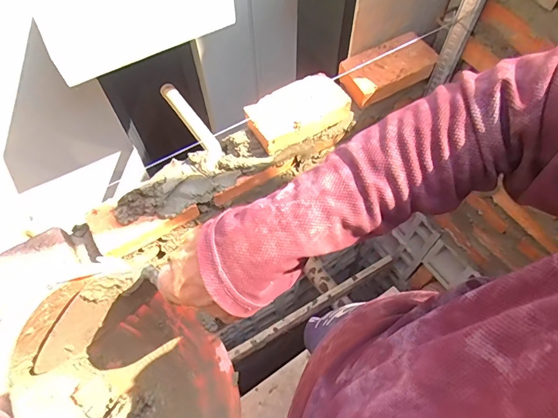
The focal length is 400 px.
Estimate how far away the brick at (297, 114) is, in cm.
77.8
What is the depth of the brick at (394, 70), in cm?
82.3
